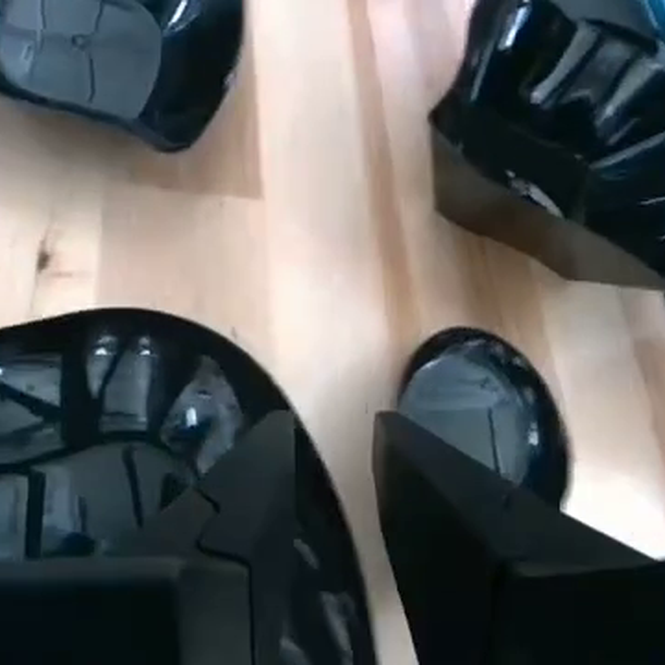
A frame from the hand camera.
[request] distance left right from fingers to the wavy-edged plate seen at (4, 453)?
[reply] Left 5.9 centimeters.
